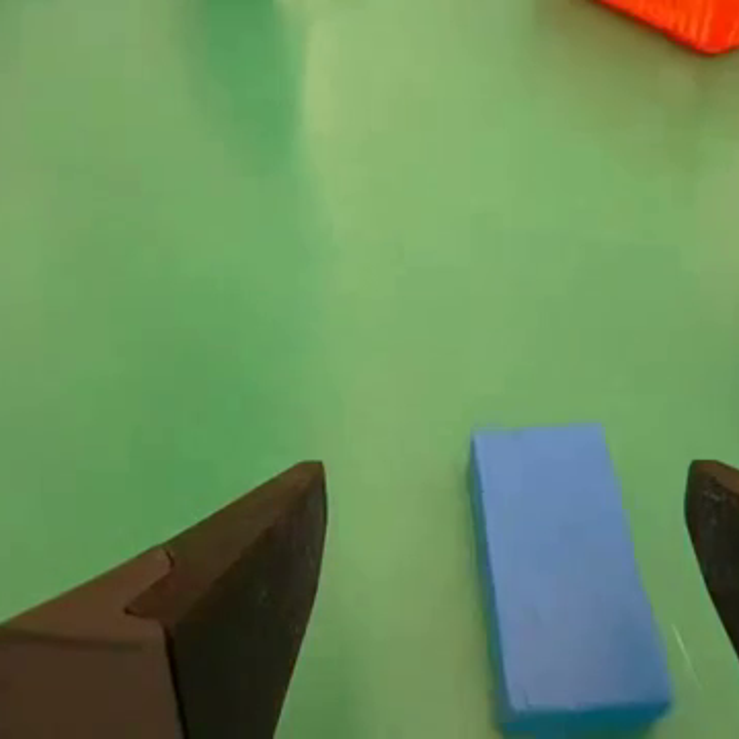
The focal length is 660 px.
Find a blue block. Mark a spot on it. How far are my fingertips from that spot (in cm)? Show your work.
Where the fingertips would meet: pixel (503, 485), depth ~ 10.9 cm
Blue block: pixel (561, 575), depth ~ 12.8 cm
Ahead = object depth - fingertip depth = 12.8 - 10.9 = 1.9 cm
Right of the fingertips ~ 1.3 cm
Down from the fingertips ~ 2.1 cm
Total distance = sqrt(ahead**2 + right**2 + down**2) = sqrt(1.9**2 + 1.3**2 + 2.1**2) = 3.1 cm
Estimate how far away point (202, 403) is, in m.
0.169
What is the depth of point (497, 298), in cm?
20.0
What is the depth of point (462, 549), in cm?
14.5
